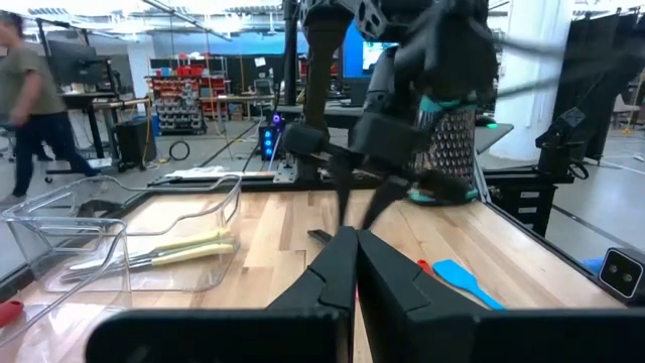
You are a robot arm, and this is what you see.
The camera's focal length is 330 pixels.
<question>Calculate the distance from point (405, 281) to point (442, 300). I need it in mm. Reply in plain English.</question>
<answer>Going straight from point (405, 281) to point (442, 300) covers 10 mm.</answer>
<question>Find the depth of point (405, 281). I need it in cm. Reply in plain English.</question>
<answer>In this image, the depth of point (405, 281) is roughly 6.9 cm.</answer>
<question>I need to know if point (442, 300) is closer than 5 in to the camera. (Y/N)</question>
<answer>Y</answer>
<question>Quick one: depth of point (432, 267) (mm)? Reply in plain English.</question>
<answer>From where the picture was taken, point (432, 267) is about 407 mm away.</answer>
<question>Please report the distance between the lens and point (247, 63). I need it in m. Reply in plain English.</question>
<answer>In this image, the depth of point (247, 63) is roughly 4.050 m.</answer>
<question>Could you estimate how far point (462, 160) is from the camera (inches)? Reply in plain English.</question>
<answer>From the viewpoint of this photo, point (462, 160) is 22.6 in away.</answer>
